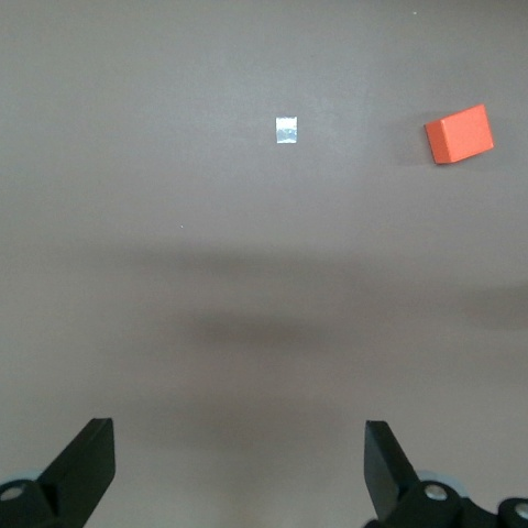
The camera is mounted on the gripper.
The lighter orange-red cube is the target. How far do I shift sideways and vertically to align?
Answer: right: 8.6 inches, up: 7.2 inches
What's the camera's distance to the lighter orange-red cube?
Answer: roughly 18.1 inches
